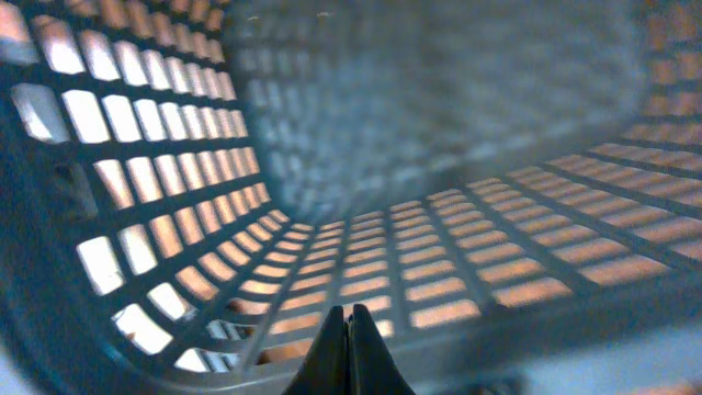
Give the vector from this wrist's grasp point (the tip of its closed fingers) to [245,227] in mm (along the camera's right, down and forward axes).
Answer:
(-84, -10, 187)

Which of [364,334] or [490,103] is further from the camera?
[490,103]

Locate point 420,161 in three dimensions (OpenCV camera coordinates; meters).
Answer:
(0.066, -0.035, 0.346)

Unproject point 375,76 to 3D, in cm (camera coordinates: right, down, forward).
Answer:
(2.2, -11.5, 33.5)

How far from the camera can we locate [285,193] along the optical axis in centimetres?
35.6

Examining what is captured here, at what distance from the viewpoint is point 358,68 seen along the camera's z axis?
1.099ft

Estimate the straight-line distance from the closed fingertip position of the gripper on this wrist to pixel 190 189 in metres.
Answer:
0.176

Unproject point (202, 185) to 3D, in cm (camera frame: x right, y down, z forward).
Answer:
(-10.3, -0.8, 24.4)

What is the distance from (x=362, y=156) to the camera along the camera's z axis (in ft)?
1.141

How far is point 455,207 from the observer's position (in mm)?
299

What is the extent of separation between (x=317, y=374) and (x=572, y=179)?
294 mm

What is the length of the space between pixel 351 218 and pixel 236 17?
0.695 feet

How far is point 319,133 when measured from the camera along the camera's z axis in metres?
0.346

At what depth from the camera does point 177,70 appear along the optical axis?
0.249 metres

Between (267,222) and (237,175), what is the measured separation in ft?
0.165

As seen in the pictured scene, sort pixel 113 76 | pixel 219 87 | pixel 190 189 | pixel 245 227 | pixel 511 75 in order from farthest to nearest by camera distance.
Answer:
pixel 511 75, pixel 219 87, pixel 245 227, pixel 190 189, pixel 113 76

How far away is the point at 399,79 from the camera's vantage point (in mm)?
335

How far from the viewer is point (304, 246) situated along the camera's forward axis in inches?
12.01

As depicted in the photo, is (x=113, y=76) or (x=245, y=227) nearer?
(x=113, y=76)

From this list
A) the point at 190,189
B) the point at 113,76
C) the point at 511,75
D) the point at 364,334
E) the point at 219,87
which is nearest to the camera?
the point at 364,334

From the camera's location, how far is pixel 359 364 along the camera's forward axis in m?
0.064

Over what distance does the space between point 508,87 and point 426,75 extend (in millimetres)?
78

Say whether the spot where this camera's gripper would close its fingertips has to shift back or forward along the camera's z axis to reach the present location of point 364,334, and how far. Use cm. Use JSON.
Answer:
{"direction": "back", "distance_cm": 2.1}

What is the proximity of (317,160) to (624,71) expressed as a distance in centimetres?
29.5

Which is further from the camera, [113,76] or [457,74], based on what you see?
[457,74]

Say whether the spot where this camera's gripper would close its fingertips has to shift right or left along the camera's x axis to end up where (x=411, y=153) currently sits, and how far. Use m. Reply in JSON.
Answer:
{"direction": "right", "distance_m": 0.059}

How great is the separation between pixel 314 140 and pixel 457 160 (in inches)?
5.53
